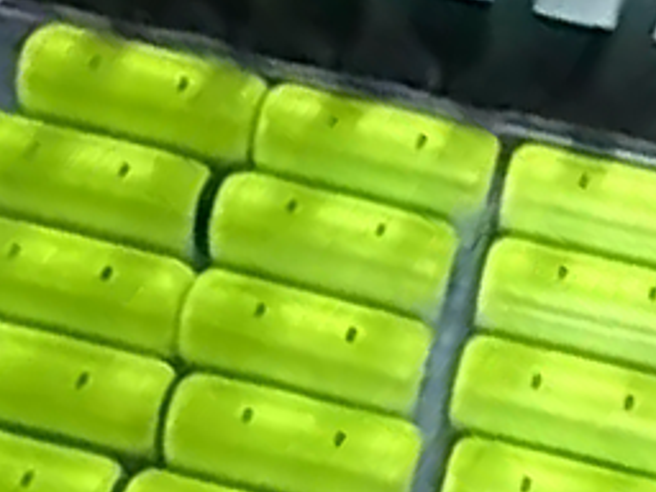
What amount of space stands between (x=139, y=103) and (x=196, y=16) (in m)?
0.061

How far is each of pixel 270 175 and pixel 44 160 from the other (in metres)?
0.070

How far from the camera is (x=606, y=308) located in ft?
1.621

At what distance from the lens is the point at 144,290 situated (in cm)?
50.5

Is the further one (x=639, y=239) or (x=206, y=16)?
(x=206, y=16)

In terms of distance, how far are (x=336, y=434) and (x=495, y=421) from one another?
48 mm

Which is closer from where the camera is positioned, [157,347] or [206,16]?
[157,347]

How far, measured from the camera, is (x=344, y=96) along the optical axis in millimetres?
519

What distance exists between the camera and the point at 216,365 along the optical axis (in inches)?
19.76

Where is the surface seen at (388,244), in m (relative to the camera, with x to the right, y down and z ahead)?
(0.019, 0.000, 0.506)

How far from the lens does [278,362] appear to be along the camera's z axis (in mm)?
494

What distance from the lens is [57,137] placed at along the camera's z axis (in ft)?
1.697

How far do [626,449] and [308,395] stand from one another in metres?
0.097

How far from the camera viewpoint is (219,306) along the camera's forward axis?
0.501m

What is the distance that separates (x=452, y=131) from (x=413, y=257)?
42 millimetres

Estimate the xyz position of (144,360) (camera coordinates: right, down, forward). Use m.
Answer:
(-0.055, 0.035, 0.499)

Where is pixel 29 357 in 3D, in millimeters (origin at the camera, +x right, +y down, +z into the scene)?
(-89, 33, 496)

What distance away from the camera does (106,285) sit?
0.505 metres

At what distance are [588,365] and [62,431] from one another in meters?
0.161

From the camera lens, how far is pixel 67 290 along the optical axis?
1.662ft
